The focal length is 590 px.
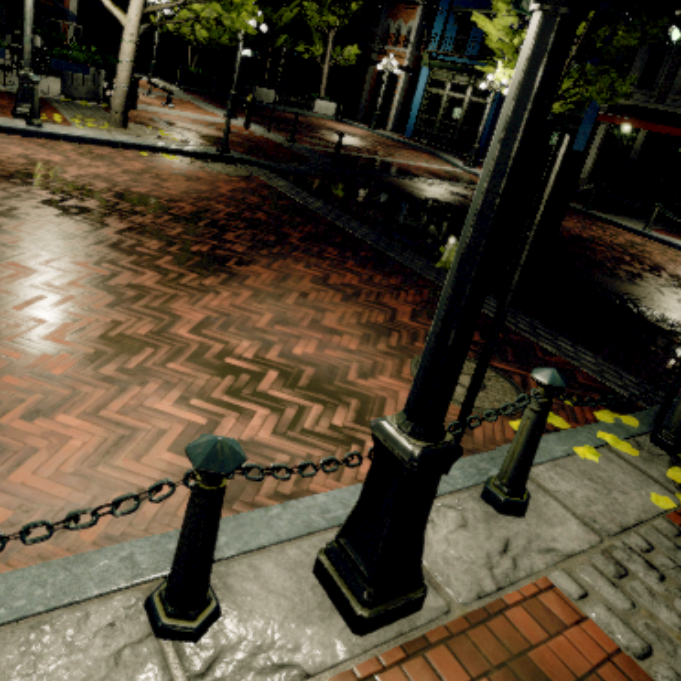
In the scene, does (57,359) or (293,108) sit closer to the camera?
(57,359)

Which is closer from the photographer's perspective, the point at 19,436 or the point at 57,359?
the point at 19,436

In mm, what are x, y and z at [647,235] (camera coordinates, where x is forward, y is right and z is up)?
(16578, 8658, 3037)

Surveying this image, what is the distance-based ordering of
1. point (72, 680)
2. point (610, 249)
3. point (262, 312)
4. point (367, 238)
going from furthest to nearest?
point (610, 249)
point (367, 238)
point (262, 312)
point (72, 680)

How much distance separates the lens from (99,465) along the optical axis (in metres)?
3.23

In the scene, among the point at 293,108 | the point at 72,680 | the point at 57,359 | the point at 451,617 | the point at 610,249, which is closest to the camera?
the point at 72,680

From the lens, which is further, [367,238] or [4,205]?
[367,238]

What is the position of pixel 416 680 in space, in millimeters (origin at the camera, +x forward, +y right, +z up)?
(2427, 297, -1332)

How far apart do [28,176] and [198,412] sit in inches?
233

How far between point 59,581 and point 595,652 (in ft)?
7.68

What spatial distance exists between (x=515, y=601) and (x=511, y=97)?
2.32 metres

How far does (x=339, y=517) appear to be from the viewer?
3.10 meters

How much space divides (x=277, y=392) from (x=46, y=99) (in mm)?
12918

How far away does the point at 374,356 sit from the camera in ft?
17.4

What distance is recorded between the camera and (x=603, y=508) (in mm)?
3774

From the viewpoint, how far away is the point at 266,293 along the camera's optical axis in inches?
239

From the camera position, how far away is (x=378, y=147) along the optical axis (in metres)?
22.9

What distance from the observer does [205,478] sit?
207 cm

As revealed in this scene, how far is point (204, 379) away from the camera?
4269 millimetres

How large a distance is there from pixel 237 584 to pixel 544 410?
1.86 m

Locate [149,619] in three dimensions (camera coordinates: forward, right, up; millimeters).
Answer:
(2332, -743, -1068)

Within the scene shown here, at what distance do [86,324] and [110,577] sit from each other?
8.60ft

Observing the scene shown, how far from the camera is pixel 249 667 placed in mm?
2274
